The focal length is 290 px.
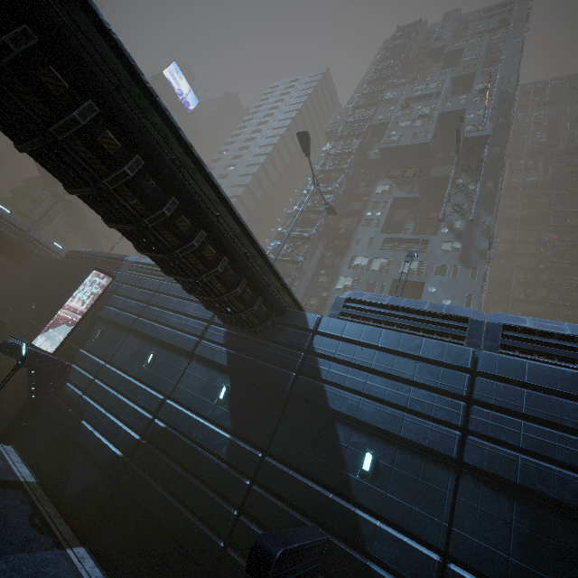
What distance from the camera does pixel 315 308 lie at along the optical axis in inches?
1227

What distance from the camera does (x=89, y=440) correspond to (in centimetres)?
1423

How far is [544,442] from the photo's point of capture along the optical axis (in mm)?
7910

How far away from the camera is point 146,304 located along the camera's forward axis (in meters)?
19.1

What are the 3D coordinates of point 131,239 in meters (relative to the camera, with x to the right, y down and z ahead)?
(-5.37, -1.68, 9.84)

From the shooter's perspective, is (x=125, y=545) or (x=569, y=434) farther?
(x=125, y=545)

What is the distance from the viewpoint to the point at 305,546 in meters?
7.17

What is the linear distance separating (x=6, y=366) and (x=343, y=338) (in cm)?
2513

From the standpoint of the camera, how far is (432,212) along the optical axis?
3803 centimetres

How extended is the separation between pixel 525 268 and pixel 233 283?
57279 mm

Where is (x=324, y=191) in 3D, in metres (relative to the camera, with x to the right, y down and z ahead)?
(4.66, -12.80, 37.75)

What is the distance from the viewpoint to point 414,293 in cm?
2997

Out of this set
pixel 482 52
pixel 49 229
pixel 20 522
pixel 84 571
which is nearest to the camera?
pixel 84 571

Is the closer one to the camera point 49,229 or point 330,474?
point 330,474

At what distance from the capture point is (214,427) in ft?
39.5

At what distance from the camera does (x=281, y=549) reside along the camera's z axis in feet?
19.8

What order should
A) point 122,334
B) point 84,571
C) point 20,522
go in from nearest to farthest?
point 84,571 < point 20,522 < point 122,334

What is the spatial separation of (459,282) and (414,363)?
19753 mm

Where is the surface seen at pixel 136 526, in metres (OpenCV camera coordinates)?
(-5.89, 9.17, 11.18)

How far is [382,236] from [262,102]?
5935 centimetres

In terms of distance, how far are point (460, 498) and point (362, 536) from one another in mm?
2964

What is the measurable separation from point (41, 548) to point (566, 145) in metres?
88.9

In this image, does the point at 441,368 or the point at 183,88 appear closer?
the point at 441,368
